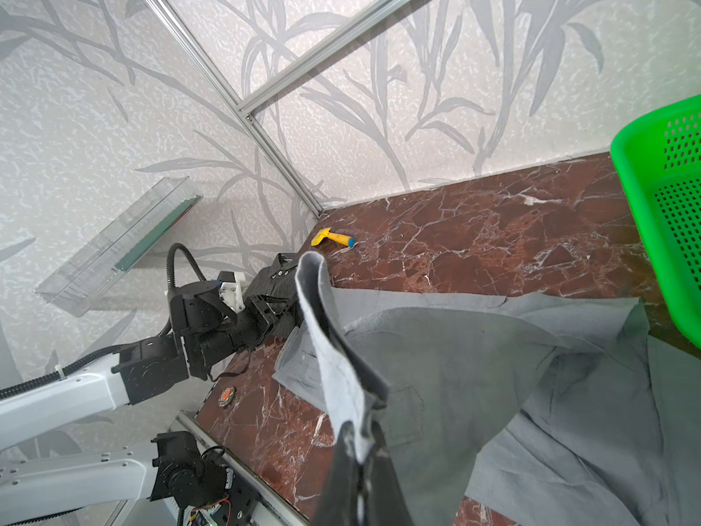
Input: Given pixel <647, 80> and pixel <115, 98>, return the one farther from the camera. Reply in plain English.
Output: Pixel <115, 98>.
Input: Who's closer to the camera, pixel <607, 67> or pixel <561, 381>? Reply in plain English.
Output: pixel <561, 381>
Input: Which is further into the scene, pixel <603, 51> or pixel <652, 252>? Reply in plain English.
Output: That's pixel <603, 51>.
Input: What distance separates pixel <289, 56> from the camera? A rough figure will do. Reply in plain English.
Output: Close to 0.73m.
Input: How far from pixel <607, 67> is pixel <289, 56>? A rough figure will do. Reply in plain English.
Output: They're about 0.65m apart.
